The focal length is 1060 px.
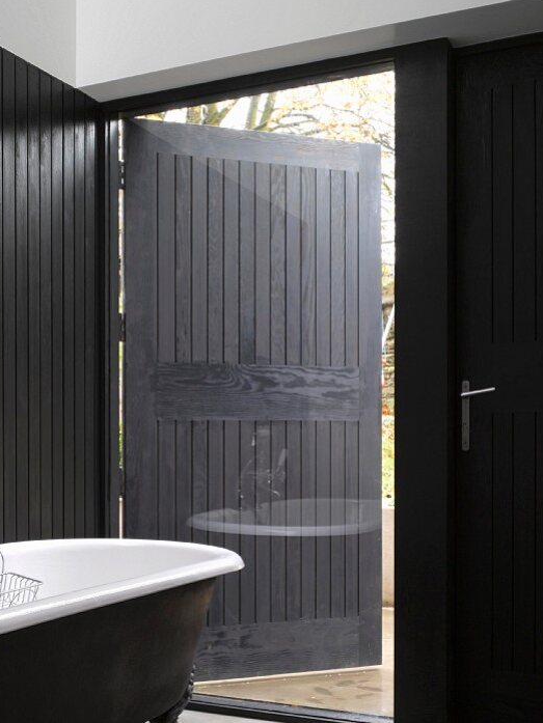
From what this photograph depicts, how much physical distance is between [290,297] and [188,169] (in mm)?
629

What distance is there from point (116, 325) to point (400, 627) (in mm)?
1478

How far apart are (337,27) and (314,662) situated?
2.11m

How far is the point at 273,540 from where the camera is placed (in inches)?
146

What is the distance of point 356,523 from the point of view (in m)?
3.62

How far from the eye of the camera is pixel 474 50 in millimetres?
3445

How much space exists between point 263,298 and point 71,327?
69 centimetres

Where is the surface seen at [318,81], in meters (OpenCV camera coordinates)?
(0.16, -0.98, 3.70)

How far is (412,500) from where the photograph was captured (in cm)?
342

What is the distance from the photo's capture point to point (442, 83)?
133 inches

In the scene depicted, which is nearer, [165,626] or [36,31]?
[165,626]

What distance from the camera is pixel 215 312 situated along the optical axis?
3793mm

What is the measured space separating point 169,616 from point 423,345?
1.23 meters

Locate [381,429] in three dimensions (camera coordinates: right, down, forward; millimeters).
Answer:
(367, 228, 3585)

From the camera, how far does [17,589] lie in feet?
9.90

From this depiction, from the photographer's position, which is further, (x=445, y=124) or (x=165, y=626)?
(x=445, y=124)

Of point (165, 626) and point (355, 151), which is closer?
point (165, 626)

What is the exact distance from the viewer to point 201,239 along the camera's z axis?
3.80 metres

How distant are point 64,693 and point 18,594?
687 mm

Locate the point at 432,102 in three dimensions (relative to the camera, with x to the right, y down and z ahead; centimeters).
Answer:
(52, -83, 340)

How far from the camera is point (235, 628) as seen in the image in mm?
3753
